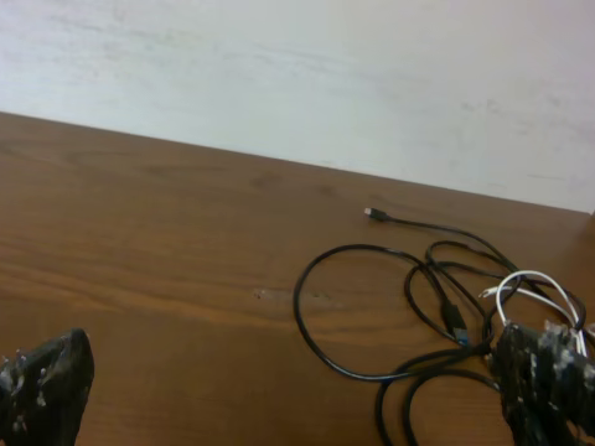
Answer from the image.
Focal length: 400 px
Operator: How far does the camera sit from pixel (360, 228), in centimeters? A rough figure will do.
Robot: The depth is 49 centimeters.
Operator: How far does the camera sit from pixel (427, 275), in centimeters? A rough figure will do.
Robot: The depth is 43 centimeters.
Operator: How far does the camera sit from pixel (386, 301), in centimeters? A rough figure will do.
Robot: The depth is 38 centimeters.
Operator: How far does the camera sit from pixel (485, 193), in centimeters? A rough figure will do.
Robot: The depth is 66 centimeters.
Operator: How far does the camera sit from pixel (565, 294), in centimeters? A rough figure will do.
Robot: The depth is 44 centimeters.
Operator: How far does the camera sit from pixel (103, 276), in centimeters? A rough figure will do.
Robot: The depth is 34 centimeters.
